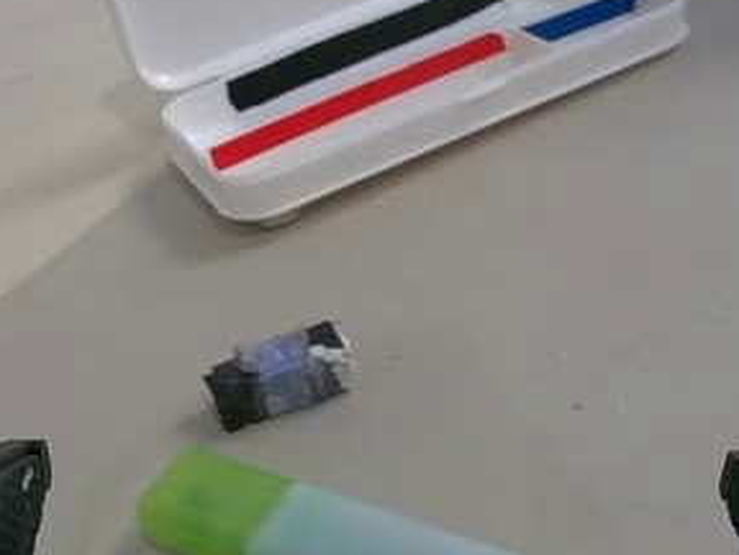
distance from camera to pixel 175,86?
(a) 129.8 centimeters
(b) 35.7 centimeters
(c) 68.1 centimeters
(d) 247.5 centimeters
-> b
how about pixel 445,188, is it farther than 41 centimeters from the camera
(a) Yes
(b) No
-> b
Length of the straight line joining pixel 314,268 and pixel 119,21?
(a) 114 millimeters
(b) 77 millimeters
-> a
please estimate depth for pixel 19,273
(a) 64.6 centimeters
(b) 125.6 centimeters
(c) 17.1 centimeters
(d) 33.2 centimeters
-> d
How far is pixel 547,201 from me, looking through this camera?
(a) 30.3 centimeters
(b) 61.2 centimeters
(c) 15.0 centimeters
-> a
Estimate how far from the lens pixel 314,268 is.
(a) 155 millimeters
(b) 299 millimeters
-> b
